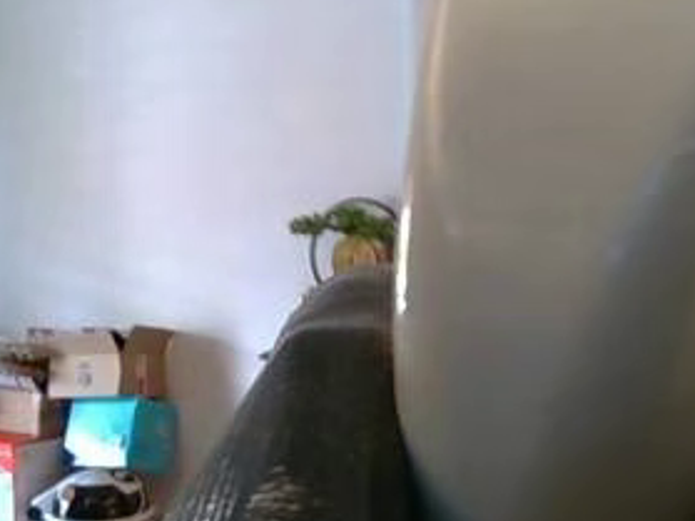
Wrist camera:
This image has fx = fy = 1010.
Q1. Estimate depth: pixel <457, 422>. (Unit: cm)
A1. approx. 6.1 cm

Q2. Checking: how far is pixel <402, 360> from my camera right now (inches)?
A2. approx. 2.5 in

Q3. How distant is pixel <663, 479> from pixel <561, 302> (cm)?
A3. approx. 1.3 cm

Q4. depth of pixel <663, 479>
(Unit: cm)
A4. approx. 5.9 cm

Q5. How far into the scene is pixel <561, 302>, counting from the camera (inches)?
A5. approx. 2.2 in

